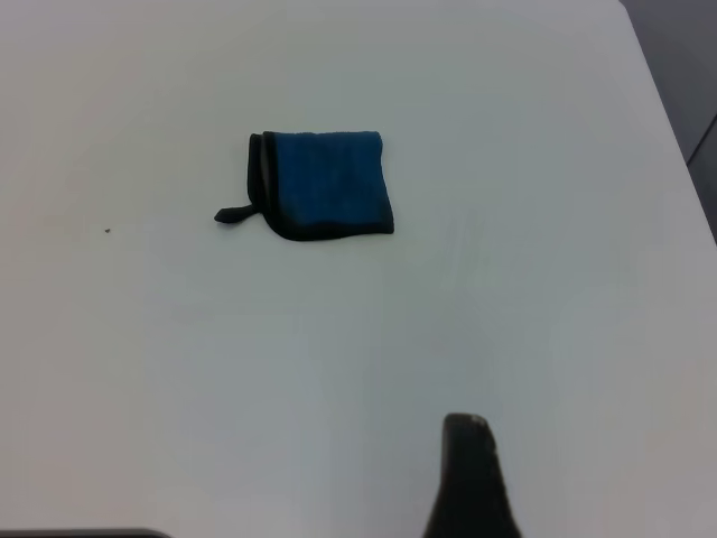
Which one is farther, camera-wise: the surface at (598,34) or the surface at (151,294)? the surface at (598,34)
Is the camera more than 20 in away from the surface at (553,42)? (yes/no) yes
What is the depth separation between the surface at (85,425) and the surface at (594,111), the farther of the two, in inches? 7.1 in
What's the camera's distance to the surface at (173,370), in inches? 19.7 in
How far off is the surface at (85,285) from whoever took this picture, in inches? 21.1 in
